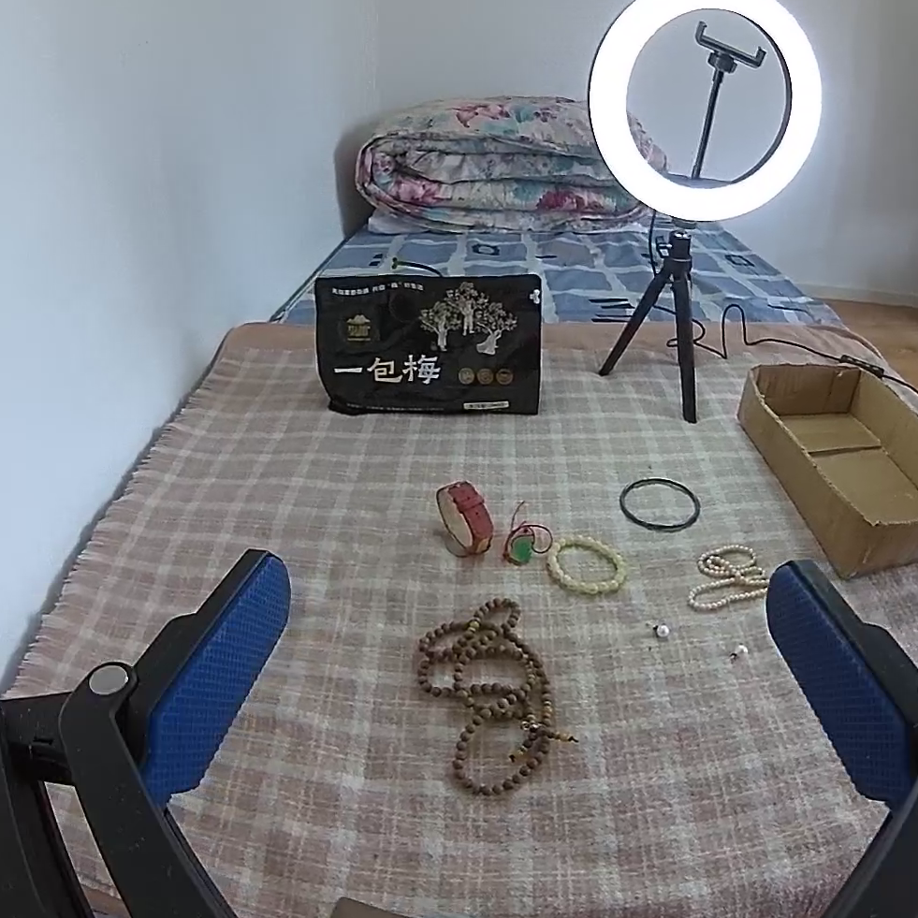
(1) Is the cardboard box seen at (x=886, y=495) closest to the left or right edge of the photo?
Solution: right
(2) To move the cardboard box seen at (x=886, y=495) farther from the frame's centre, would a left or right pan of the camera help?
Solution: left
